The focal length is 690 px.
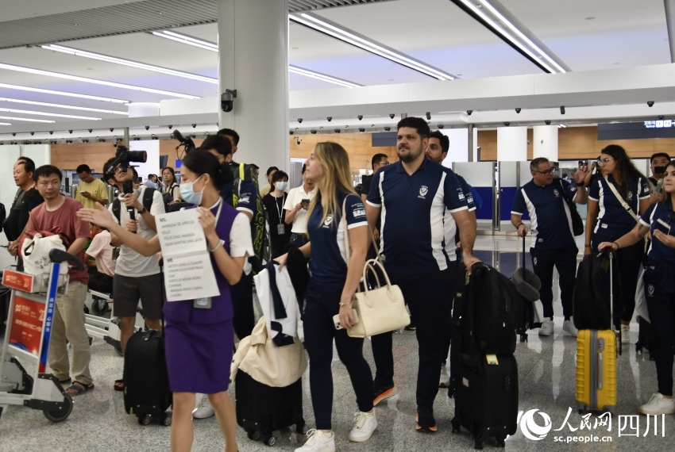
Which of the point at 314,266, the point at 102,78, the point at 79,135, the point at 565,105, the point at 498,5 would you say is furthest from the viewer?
the point at 79,135

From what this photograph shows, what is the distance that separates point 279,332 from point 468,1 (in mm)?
7370

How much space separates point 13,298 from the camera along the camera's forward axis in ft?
13.7

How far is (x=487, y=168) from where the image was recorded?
18.1 m

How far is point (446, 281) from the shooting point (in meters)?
4.10

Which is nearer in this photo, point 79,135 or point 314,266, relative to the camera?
point 314,266

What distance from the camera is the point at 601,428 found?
13.1 ft

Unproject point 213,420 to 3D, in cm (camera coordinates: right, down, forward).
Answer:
(-75, 118, 417)

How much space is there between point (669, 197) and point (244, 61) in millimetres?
5408

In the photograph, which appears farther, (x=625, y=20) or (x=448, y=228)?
(x=625, y=20)

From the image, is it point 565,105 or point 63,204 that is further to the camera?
point 565,105

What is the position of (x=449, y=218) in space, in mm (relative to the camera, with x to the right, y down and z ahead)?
(704, -47, 4328)

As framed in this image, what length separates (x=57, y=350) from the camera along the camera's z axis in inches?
195

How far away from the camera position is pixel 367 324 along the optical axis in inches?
135

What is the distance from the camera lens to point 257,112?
830 centimetres

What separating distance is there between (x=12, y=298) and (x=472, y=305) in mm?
2731

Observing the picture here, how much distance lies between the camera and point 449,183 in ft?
12.8

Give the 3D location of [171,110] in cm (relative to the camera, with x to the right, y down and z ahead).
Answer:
(-433, -300, 1795)

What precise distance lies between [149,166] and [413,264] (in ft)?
75.9

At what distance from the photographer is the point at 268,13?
27.0 ft

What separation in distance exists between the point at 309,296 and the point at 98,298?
178 inches

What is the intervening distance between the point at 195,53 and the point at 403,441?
35.7 ft

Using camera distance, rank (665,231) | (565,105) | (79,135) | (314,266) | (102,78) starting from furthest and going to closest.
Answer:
(79,135)
(102,78)
(565,105)
(665,231)
(314,266)
